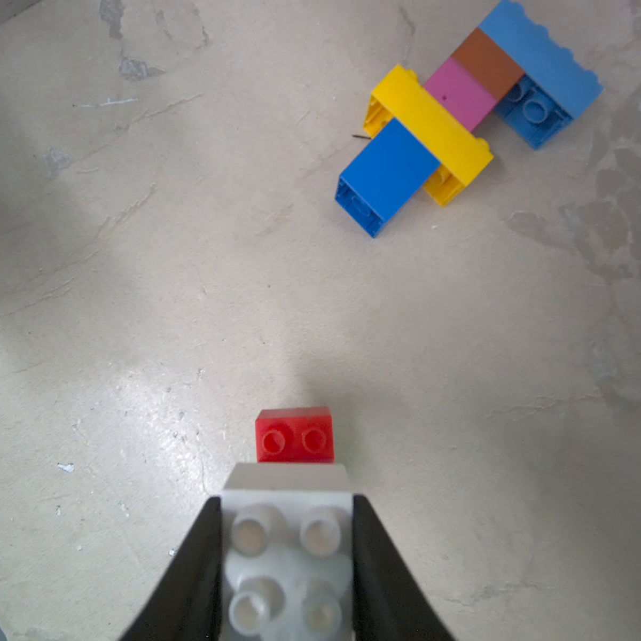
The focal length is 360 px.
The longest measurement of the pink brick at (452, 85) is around 3.1cm.
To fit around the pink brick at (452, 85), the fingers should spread 2.0cm.
